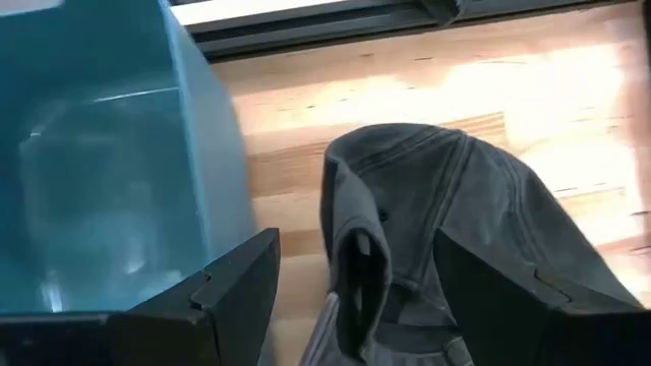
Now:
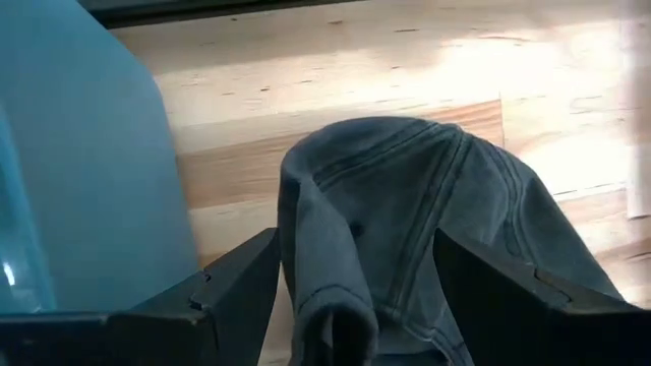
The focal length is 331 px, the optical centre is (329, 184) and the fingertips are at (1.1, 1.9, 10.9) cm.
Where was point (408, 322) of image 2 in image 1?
[425, 292]
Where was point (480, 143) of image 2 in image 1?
[481, 145]
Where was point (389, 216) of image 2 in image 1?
[408, 203]
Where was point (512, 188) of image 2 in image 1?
[511, 182]
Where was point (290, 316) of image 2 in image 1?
[325, 283]
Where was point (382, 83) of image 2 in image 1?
[403, 100]
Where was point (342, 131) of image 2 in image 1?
[368, 133]
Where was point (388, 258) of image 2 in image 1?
[408, 239]
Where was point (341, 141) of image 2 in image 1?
[368, 141]
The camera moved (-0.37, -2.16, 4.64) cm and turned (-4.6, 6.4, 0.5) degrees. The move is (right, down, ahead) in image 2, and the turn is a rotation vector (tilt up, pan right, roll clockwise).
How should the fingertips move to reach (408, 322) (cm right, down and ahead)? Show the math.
In image 1: (425, 292)
Lens distortion: small
Without the rotation = (425, 292) rotated by (4.6, -6.4, -0.5) degrees = (385, 260)
Parallax in y = 260 - 322 = -62 px
Pixels from centre = 260 - 184 = 76 px
Depth = (focal length * move down - pixels from centre * move ahead) / parallax = (331 * (-2.16) - 76 * 4.64) / (-62) = (-714.96 - 352.64) / (-62) = -1067.6 / (-62) = 17.2 cm
Right of the camera = (x - centre x) * depth / focal length = (408 - 329) * 17.2 / 331 = 4.1 cm
Down from the camera = (y - centre y) * depth / focal length = (322 - 184) * 17.2 / 331 = 7.2 cm
Offset = (right, down, depth) - fingertips = (4.1, 7.2, 17.2) - (1.1, 1.9, 10.9) = (3.0, 5.3, 6.3) cm
Would closing now pinch that exact spot? no
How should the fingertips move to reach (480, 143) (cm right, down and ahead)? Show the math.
In image 1: (481, 145)
Lens distortion: small
Without the rotation = (481, 145) rotated by (4.6, -6.4, -0.5) degrees = (439, 119)
Parallax in x = 439 - 480 = -41 px
Pixels from centre = 439 - 329 = 110 px
Depth = (focal length * move right - pixels from centre * move ahead) / parallax = (331 * (-0.37) - 110 * 4.64) / (-41) = (-122.47 - 510.4) / (-41) = -632.87 / (-41) = 15.4 cm
Right of the camera = (x - centre x) * depth / focal length = (480 - 329) * 15.4 / 331 = 7.0 cm
Down from the camera = (y - centre y) * depth / focal length = (143 - 184) * 15.4 / 331 = -1.9 cm
Offset = (right, down, depth) - fingertips = (7.0, -1.9, 15.4) - (1.1, 1.9, 10.9) = (5.9, -3.8, 4.5) cm
Would closing now pinch that exact spot? no
